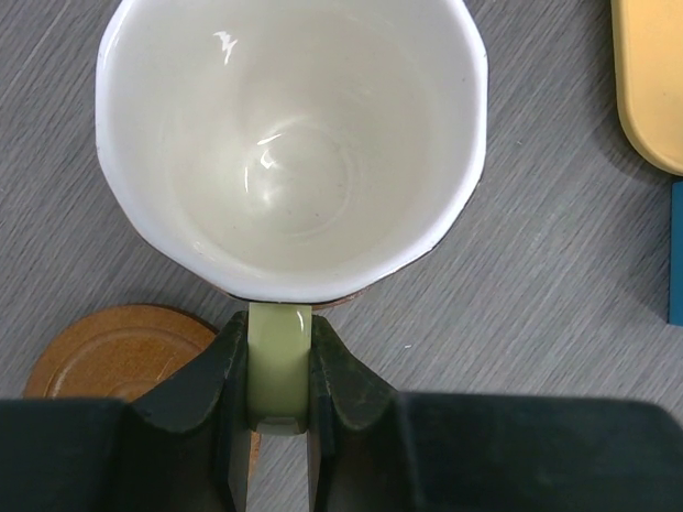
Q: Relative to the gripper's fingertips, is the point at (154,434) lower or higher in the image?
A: Lower.
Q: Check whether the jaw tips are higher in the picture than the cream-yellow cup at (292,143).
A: No.
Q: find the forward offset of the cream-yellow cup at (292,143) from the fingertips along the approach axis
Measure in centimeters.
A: 4.1 cm.
